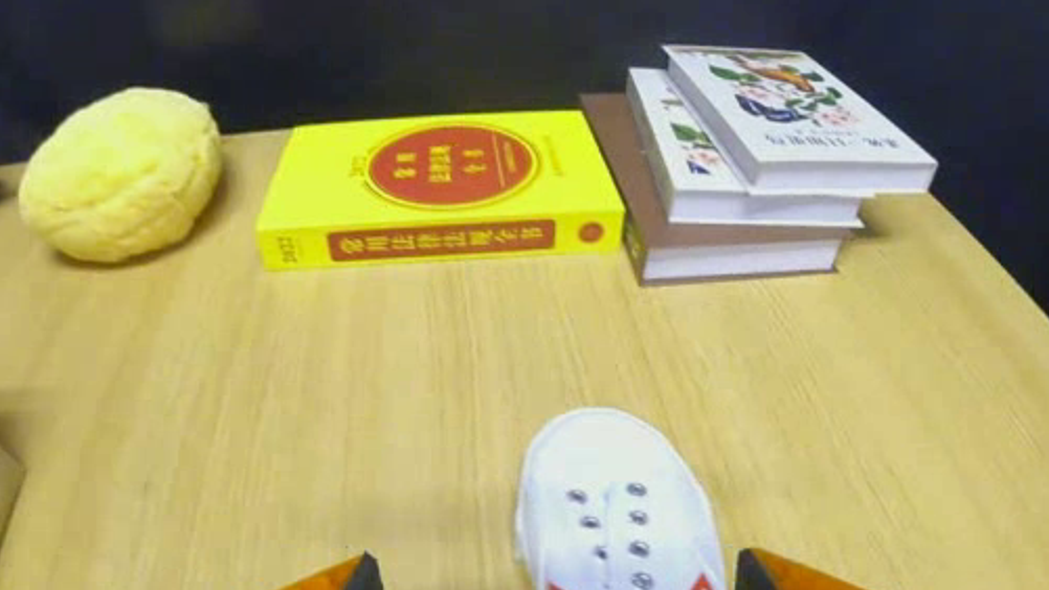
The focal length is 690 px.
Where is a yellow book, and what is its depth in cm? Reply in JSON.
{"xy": [407, 187], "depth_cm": 52.0}
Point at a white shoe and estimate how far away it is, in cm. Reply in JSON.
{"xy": [610, 507], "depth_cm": 29.5}
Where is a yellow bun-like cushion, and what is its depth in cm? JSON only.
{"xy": [126, 166], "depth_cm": 43.8}
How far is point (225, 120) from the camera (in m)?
0.750
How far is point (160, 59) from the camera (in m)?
0.684
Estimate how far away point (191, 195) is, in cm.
49.2
